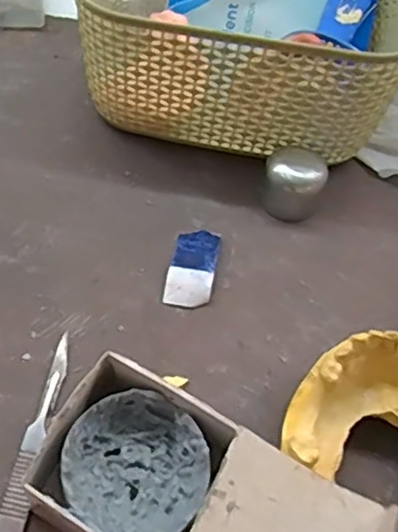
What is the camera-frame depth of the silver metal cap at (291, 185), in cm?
30.8
